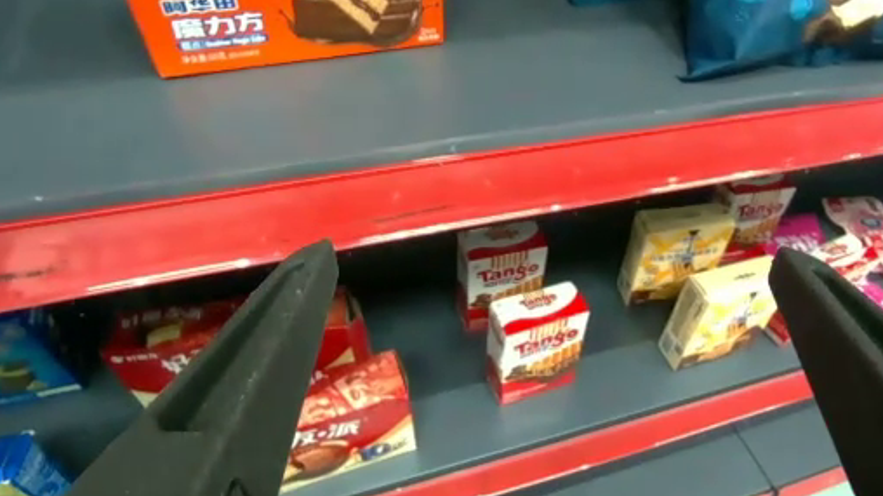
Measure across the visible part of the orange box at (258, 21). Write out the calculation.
True size ≈ 16.1 cm
Opposite edges: (136, 21), (442, 21)
Size in pixels = 442 − 136 = 306 px
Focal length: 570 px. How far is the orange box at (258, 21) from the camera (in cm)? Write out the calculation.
Distance from the camera = focal length × true size / size in pixels = 570 × 16.1 / 306 = 30.0 cm
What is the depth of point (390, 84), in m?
0.32
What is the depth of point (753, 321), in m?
0.69
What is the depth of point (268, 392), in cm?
8.9
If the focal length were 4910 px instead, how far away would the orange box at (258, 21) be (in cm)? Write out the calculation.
Distance from the camera = focal length × true size / size in pixels = 4910 × 16.1 / 306 = 258.3 cm
